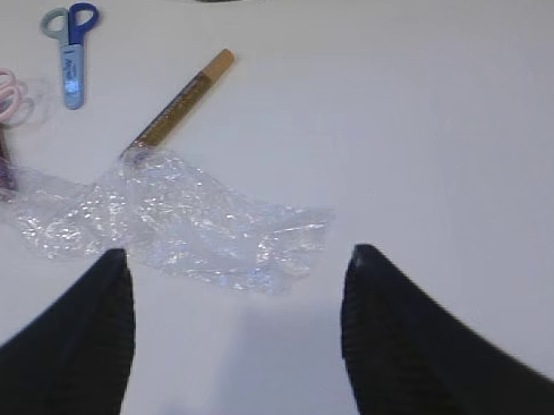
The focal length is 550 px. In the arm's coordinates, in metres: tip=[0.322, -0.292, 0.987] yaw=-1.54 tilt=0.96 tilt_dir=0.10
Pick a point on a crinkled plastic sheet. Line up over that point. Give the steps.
Crinkled plastic sheet: pixel (155, 206)
Spot straight below the gripper: (268, 391)
Error right in the image ≈ -0.075 m
Error up in the image ≈ 0.122 m
Image right, in the arm's axes = (cos(yaw), sin(yaw)) = (cos(-1.54), sin(-1.54)) = (0.031, -1.000)
Image up, in the arm's axes = (-sin(yaw), cos(yaw)) = (1.000, 0.031)
Move = error right · image right + error up · image up = -0.075 · (0.031, -1.000) + 0.122 · (1.000, 0.031) = (0.120, 0.079) m
Target = tip + move = (0.322, -0.292) + (0.120, 0.079) = (0.442, -0.213) m
Distance to move = √(0.120² + 0.079²) = 0.144 m
Already lined up (within 0.02 m)? 0.144 ≥ 0.02, so no
